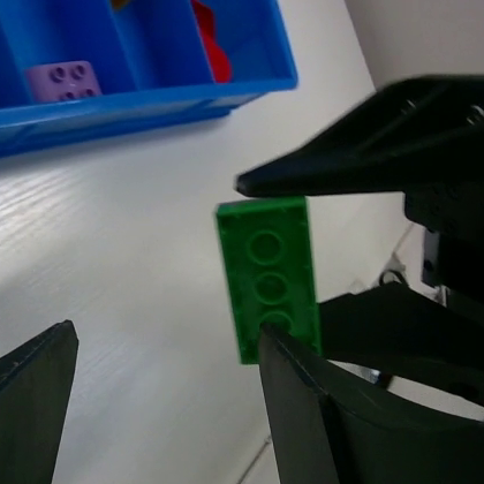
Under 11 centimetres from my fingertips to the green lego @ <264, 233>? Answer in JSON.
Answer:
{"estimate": true}
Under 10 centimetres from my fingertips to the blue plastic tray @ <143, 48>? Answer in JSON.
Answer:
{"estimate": false}
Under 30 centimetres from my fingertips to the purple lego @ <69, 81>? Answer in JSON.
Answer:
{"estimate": true}
